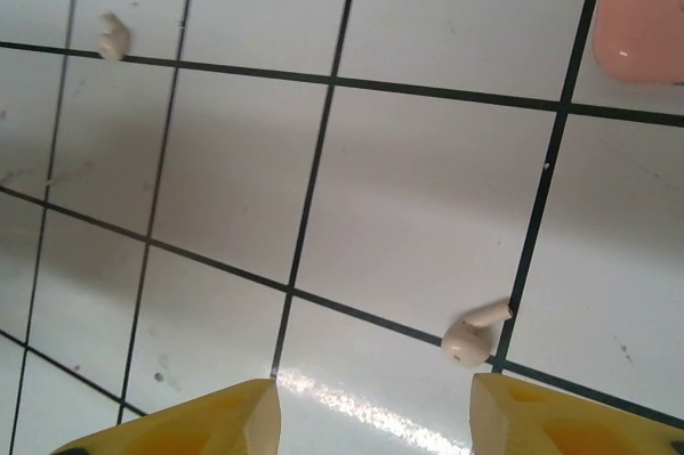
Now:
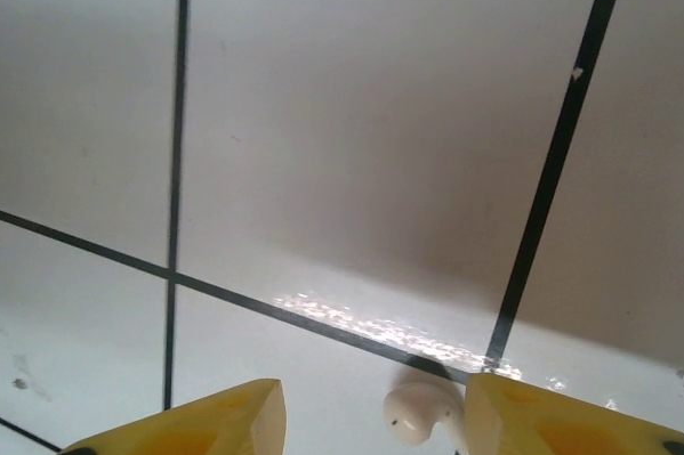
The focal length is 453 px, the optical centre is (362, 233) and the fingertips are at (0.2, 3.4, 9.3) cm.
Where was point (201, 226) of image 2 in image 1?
[315, 256]
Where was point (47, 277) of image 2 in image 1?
[197, 293]
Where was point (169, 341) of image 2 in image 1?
[280, 340]
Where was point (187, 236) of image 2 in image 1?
[305, 263]
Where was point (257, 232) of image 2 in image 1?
[352, 259]
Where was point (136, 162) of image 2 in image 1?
[278, 216]
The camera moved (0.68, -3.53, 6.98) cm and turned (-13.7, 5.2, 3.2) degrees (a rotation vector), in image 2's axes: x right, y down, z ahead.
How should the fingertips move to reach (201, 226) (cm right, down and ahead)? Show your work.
In image 1: (315, 256)
Lens distortion: small
With the camera's turn undone = (315, 256) rotated by (13.7, -5.2, -3.2) degrees = (270, 150)
Parallax in y = 150 - 226 = -76 px
Pixels from centre = 150 - 233 = -83 px
Depth = (focal length · move down - pixels from centre · move ahead) / parallax = (453 · (-3.53) - (-83) · 6.98) / (-76) = (-1599.09 - (-579.34)) / (-76) = -1019.75 / (-76) = 13.4 cm
Right of the camera = (x - centre x) · depth / focal length = (201 - 362) · 13.4 / 453 = -4.8 cm
Down from the camera = (y - centre y) · depth / focal length = (226 - 233) · 13.4 / 453 = -0.2 cm
From the fingertips = (right, down, depth) - fingertips = (-4.8, -0.2, 13.4) - (0.2, 3.4, 9.3) = (-5.0, -3.6, 4.1) cm
Between the fingers? no
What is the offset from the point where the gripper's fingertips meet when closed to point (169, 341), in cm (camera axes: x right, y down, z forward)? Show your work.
In image 1: (280, 340)
Lens distortion: small
With the camera's turn undone = (280, 340) rotated by (13.7, -5.2, -3.2) degrees = (243, 236)
Parallax in y = 236 - 341 = -105 px
Pixels from centre = 236 - 233 = 3 px
Depth = (focal length · move down - pixels from centre · move ahead) / parallax = (453 · (-3.53) - 3 · 6.98) / (-105) = (-1599.09 - 20.94) / (-105) = -1620.03 / (-105) = 15.4 cm
Right of the camera = (x - centre x) · depth / focal length = (169 - 362) · 15.4 / 453 = -6.6 cm
Down from the camera = (y - centre y) · depth / focal length = (341 - 233) · 15.4 / 453 = 3.7 cm
From the fingertips = (right, down, depth) - fingertips = (-6.6, 3.7, 15.4) - (0.2, 3.4, 9.3) = (-6.8, 0.3, 6.1) cm
Between the fingers? no
